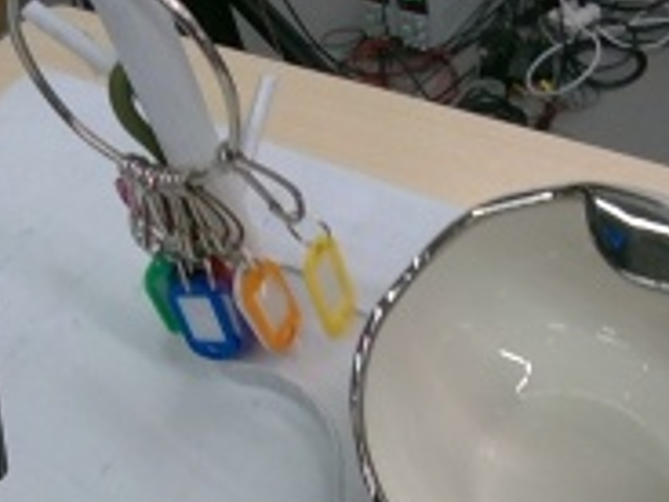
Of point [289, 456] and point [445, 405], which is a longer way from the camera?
Point [289, 456].
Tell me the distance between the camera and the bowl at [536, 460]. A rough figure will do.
28 cm.
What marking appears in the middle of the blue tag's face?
a pale rectangle
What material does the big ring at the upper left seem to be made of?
metal
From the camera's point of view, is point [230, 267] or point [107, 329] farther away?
Point [107, 329].
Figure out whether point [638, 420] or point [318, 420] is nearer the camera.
Point [638, 420].
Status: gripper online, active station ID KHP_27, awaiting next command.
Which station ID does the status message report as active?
KHP_27
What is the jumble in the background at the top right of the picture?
tangled cables
